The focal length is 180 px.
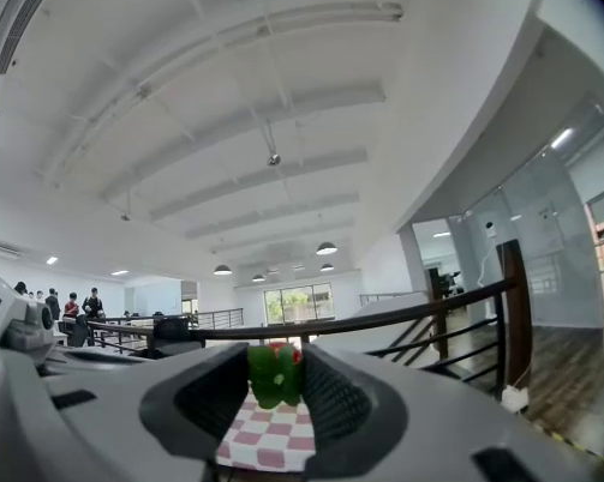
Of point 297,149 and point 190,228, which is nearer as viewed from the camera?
point 297,149

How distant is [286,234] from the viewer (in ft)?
19.130

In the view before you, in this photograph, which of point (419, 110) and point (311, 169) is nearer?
point (419, 110)

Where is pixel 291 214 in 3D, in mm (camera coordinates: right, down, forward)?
(-282, -727, 4832)

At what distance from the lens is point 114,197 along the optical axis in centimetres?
244.6

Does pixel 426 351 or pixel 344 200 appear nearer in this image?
pixel 426 351

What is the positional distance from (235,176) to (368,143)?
2652 millimetres

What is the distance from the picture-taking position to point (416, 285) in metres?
3.219

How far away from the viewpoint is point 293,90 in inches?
79.67

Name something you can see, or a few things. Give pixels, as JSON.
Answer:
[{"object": "green bell pepper", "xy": [273, 384]}]

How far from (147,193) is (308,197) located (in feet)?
12.161

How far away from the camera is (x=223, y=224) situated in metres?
4.775

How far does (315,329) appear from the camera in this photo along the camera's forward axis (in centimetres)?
100.7

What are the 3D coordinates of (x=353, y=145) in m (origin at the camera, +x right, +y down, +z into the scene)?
(0.994, -1.790, 3.209)

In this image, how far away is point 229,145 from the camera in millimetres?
2657

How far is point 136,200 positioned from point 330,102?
13.939 feet

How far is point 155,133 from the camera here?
1.936 metres

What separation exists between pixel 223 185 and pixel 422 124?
11.713 feet
